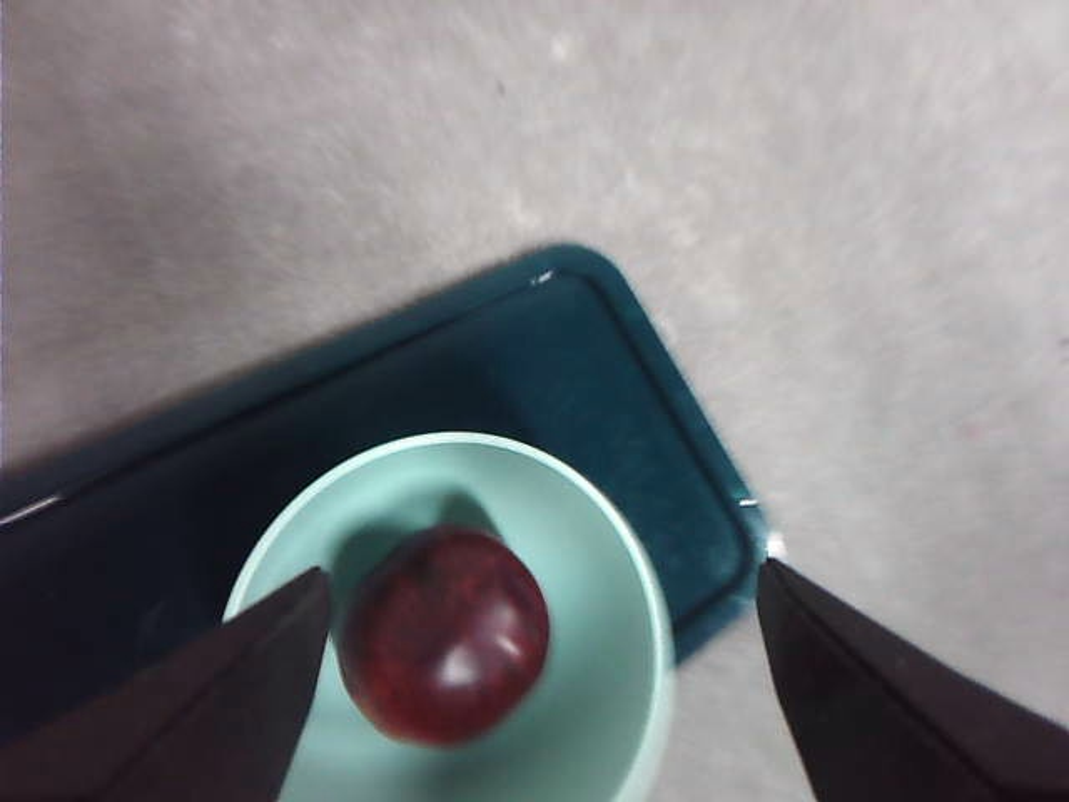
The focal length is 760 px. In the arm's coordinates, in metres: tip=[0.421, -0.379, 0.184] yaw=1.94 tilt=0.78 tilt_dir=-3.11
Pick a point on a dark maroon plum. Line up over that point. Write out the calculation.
Dark maroon plum: at (445, 634)
Where the gripper would land: (438, 629)
Offset right in the image ≈ 0.002 m
Offset up in the image ≈ -0.002 m
Image right, in the arm's axes = (cos(yaw), sin(yaw)) = (cos(1.94), sin(1.94)) = (-0.361, 0.933)
Image up, in the arm's axes = (-sin(yaw), cos(yaw)) = (-0.933, -0.361)
Move = offset right × image right + offset up × image up = 0.002 × (-0.361, 0.933) + (-0.002) × (-0.933, -0.361) = (0.001, 0.003) m
New position = tip + move = (0.421, -0.379) + (0.001, 0.003) = (0.422, -0.376) m
Length of the move = √(0.001² + 0.003²) = 0.003 m
Lined up to begin with (within 0.02 m)? 0.003 < 0.02, so yes
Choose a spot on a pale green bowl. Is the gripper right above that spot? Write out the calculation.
Pale green bowl: at (620, 552)
Where the gripper would land: (438, 629)
Offset right in the image ≈ 0.053 m
Offset up in the image ≈ 0.023 m
Image right, in the arm's axes = (cos(yaw), sin(yaw)) = (cos(1.94), sin(1.94)) = (-0.361, 0.933)
Image up, in the arm's axes = (-sin(yaw), cos(yaw)) = (-0.933, -0.361)
Move = offset right × image right + offset up × image up = 0.053 × (-0.361, 0.933) + 0.023 × (-0.933, -0.361) = (-0.041, 0.041) m
New position = tip + move = (0.421, -0.379) + (-0.041, 0.041) = (0.380, -0.338) m
Length of the move = √((-0.041)² + 0.041²) = 0.058 m
Lined up (within 0.02 m)? 0.058 ≥ 0.02, so no
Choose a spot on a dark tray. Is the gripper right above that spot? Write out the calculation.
Dark tray: at (583, 366)
Where the gripper would land: (438, 629)
Offset right in the image ≈ 0.061 m
Offset up in the image ≈ 0.104 m
Image right, in the arm's axes = (cos(yaw), sin(yaw)) = (cos(1.94), sin(1.94)) = (-0.361, 0.933)
Image up, in the arm's axes = (-sin(yaw), cos(yaw)) = (-0.933, -0.361)
Move = offset right × image right + offset up × image up = 0.061 × (-0.361, 0.933) + 0.104 × (-0.933, -0.361) = (-0.119, 0.019) m
New position = tip + move = (0.421, -0.379) + (-0.119, 0.019) = (0.302, -0.360) m
Length of the move = √((-0.119)² + 0.019²) = 0.121 m
Lined up (within 0.02 m)? 0.121 ≥ 0.02, so no
